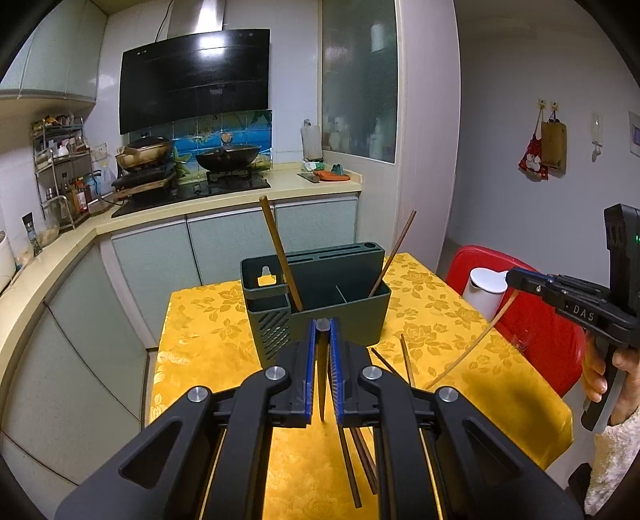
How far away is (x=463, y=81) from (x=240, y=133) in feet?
6.571

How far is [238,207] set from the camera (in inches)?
36.30

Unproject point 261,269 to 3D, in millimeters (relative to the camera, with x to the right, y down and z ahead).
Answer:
(-85, 6, 358)

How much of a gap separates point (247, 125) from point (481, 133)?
187.4 centimetres

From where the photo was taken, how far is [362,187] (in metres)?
1.051

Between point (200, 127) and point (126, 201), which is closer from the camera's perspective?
point (126, 201)

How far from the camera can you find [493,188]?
1.640 meters

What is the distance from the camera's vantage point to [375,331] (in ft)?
1.292

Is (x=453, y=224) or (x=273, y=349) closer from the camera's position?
(x=273, y=349)

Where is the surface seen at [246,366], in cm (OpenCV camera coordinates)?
(-11.9, 16.4, 36.9)

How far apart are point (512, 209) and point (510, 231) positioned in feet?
0.602

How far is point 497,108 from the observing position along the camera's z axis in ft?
4.282

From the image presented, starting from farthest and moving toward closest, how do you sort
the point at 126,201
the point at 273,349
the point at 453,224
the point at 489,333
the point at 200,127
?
1. the point at 453,224
2. the point at 200,127
3. the point at 126,201
4. the point at 489,333
5. the point at 273,349

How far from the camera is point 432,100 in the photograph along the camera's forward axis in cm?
68.8

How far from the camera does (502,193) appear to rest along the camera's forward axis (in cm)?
156.6

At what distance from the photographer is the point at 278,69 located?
111.0 centimetres

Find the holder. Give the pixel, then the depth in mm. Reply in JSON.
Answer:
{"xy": [316, 296], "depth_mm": 371}

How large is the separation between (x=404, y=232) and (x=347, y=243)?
32.34 inches
